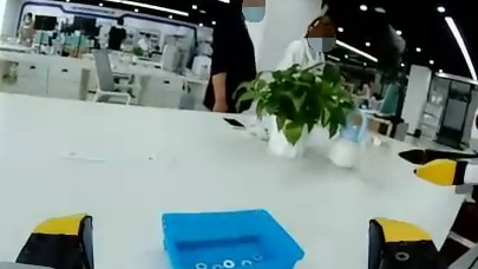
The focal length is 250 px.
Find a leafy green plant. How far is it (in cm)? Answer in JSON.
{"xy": [305, 98], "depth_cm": 71.4}
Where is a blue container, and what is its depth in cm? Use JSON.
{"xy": [228, 251], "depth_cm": 32.4}
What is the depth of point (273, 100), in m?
0.777
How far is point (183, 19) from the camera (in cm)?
523.0
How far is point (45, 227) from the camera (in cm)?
7.4
